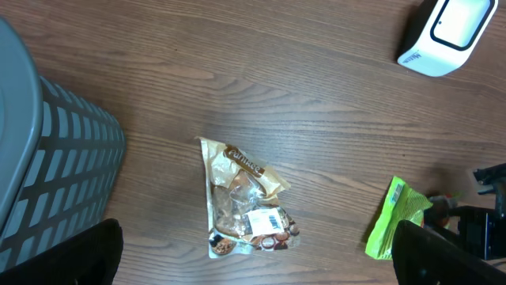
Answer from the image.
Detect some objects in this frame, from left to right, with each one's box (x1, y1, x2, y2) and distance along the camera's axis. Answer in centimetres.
- gray plastic basket: [0, 18, 126, 272], 21.5 cm
- brown snack bag: [198, 138, 300, 258], 39.3 cm
- green snack packet: [365, 177, 432, 260], 45.0 cm

